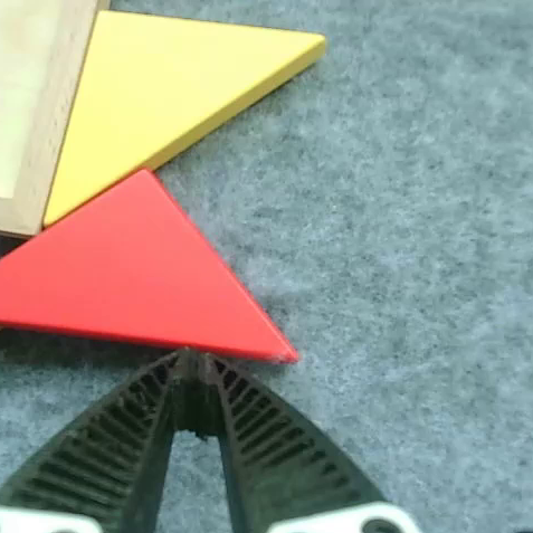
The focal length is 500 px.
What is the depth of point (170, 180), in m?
0.148
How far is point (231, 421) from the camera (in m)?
0.099
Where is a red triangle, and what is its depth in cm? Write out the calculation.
Location: (124, 270)
Opposite edges: (112, 339), (133, 175)
Apparent span = √((133 - 112)² + (339 - 175)²) = 165 px
True span ≈ 4.4 cm
Depth = focal length × true span / apparent span = 500 × 4.4 / 165 = 13.3 cm
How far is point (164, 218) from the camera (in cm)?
13.2
